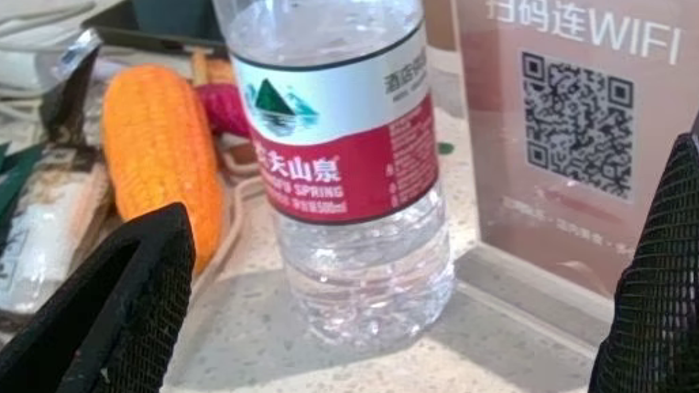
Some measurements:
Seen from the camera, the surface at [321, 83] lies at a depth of 27 cm.
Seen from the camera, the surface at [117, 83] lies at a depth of 45 cm.
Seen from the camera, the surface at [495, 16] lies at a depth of 29 cm.
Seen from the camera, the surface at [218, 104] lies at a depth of 46 cm.
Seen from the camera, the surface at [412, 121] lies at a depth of 29 cm.
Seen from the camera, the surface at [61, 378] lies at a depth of 9 cm.
